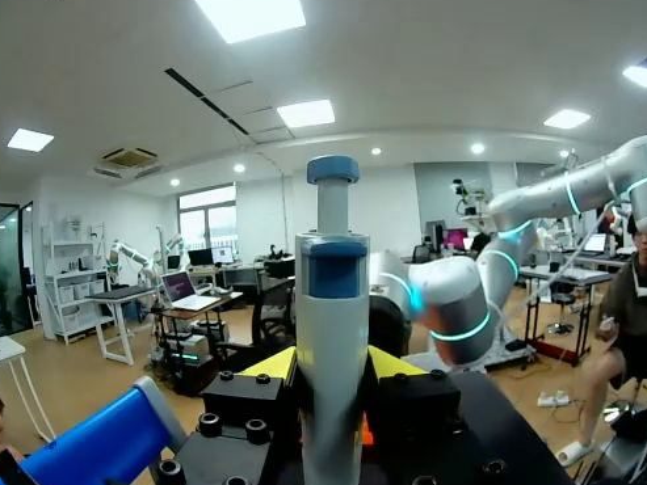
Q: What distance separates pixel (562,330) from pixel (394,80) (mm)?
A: 3171 mm
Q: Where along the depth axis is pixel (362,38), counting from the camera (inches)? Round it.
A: 67 in
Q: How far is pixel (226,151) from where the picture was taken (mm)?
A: 3855 mm
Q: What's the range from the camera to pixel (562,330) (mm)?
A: 2051 mm
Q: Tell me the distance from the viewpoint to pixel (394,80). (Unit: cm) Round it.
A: 234 cm
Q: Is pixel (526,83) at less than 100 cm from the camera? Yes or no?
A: no
